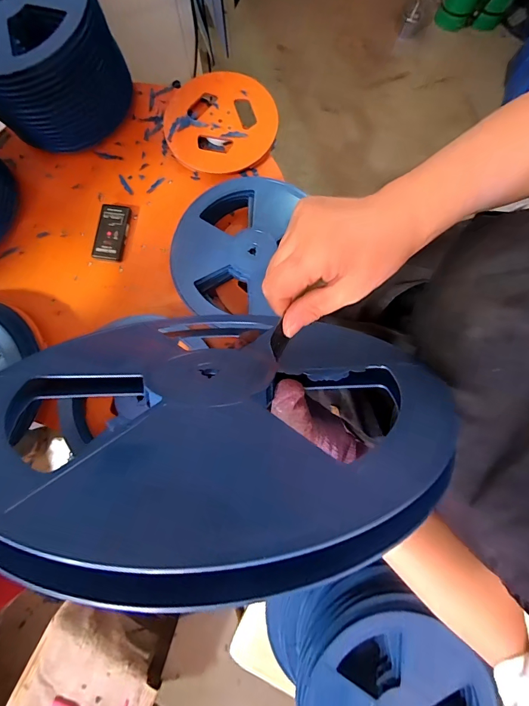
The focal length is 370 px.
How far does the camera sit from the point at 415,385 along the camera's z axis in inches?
10.71

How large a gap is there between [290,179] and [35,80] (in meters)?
0.913

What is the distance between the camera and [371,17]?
1320 millimetres

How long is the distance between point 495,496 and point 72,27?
870mm

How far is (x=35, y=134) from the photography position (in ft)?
2.388

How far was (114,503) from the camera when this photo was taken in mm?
169

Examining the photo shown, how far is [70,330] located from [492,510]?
794mm

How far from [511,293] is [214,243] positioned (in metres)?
0.560

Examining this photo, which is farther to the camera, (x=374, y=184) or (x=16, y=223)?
(x=374, y=184)

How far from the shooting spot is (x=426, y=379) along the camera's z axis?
0.924ft

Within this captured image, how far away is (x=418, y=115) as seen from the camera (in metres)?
1.313

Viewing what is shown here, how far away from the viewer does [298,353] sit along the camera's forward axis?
1.058 ft

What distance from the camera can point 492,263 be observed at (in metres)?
0.263

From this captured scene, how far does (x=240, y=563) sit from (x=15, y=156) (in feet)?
3.483

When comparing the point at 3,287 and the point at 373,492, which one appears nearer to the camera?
the point at 373,492

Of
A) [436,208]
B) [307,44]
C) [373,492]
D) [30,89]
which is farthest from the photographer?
[307,44]

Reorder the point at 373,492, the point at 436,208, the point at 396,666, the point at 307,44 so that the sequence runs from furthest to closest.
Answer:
the point at 307,44 > the point at 396,666 > the point at 436,208 > the point at 373,492

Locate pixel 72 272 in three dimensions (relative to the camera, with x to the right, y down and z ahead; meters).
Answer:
(-0.450, -0.193, 0.807)

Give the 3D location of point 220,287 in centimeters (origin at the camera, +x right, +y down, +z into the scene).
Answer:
(-10.1, -15.1, 79.6)

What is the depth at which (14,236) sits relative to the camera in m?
0.793

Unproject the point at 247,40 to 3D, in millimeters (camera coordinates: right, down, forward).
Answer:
(-65, -1203, 1238)

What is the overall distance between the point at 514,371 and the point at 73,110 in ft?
2.922

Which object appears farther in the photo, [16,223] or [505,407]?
[16,223]
